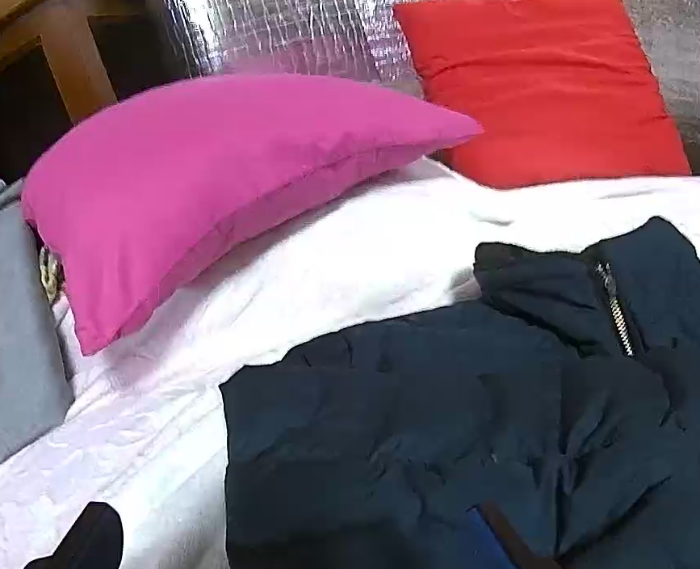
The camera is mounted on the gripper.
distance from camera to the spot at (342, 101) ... 43.2 cm
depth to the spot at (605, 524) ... 15.1 cm
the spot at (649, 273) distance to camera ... 29.3 cm
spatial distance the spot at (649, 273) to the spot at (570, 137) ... 40.5 cm
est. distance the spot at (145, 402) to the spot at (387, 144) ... 30.5 cm
